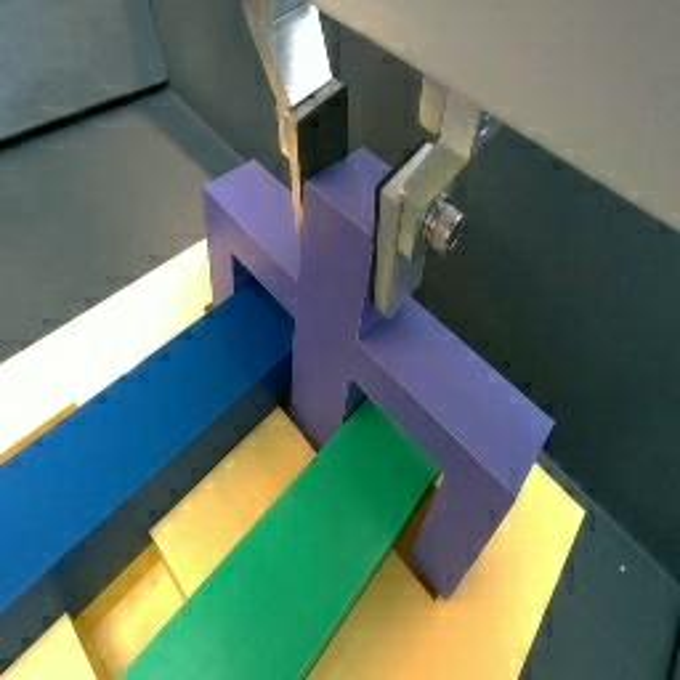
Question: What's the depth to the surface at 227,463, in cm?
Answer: 18.5 cm

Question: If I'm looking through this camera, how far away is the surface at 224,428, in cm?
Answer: 17.5 cm

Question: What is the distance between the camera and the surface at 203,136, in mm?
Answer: 405 mm

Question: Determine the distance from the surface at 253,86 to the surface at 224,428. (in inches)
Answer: 10.5 in

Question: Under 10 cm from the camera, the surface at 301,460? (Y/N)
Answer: N

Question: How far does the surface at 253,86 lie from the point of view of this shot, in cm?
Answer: 35.9 cm

